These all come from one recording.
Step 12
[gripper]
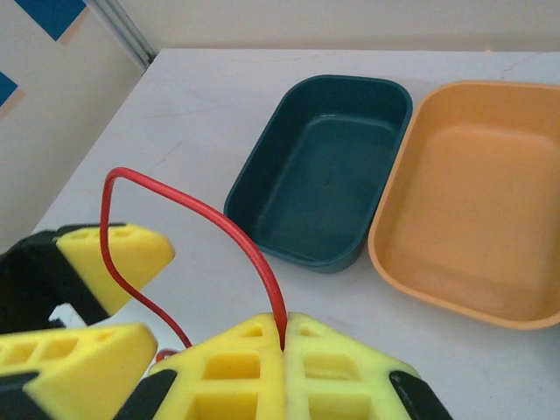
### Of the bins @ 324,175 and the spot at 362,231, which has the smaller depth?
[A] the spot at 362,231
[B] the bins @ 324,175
A

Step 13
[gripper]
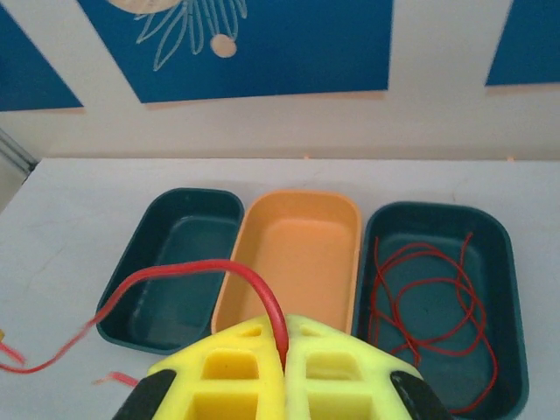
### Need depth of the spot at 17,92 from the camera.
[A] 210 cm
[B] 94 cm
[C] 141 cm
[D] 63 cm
D

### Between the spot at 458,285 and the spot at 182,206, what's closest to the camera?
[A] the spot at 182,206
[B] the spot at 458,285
B

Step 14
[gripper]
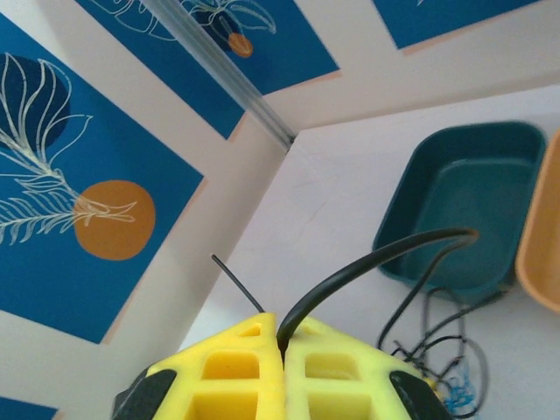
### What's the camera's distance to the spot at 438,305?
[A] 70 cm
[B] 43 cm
B

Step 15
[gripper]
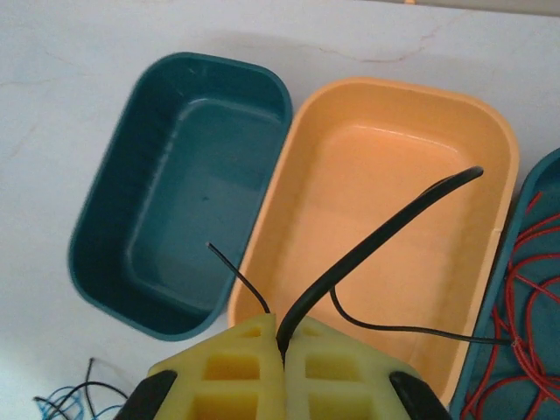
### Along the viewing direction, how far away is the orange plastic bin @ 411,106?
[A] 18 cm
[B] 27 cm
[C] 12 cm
B

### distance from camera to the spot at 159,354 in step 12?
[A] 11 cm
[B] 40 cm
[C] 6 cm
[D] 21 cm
B

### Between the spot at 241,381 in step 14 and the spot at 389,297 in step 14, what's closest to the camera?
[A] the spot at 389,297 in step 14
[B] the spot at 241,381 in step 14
B

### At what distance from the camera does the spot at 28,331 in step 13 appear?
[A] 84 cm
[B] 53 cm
B

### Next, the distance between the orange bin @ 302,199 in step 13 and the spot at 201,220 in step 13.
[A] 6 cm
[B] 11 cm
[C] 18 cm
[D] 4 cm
C

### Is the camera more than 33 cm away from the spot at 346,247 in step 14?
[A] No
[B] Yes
B

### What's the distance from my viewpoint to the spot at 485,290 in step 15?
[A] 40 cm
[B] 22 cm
B

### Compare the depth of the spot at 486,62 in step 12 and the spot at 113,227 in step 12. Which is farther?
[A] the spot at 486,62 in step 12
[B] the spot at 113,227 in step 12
A

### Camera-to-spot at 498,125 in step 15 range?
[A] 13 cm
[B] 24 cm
B

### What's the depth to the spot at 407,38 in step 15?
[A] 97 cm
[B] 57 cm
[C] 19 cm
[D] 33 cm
D

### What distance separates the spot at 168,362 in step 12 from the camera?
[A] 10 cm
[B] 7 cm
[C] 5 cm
B

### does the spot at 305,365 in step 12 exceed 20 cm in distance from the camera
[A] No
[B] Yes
A

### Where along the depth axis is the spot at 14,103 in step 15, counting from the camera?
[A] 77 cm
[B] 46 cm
B

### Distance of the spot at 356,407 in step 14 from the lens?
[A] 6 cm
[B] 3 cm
A

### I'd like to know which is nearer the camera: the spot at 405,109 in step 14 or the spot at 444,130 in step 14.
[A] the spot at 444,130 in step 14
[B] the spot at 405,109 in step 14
A

